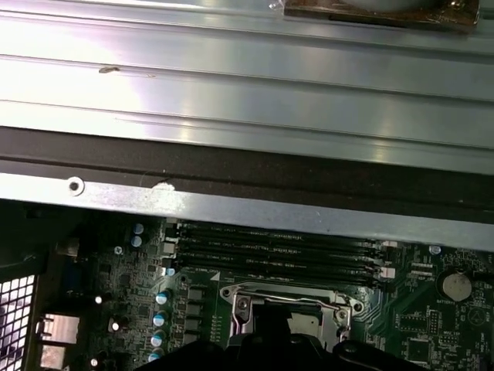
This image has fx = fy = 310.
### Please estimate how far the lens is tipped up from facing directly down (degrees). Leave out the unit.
2

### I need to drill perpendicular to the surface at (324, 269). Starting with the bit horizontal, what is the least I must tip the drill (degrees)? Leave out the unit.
86

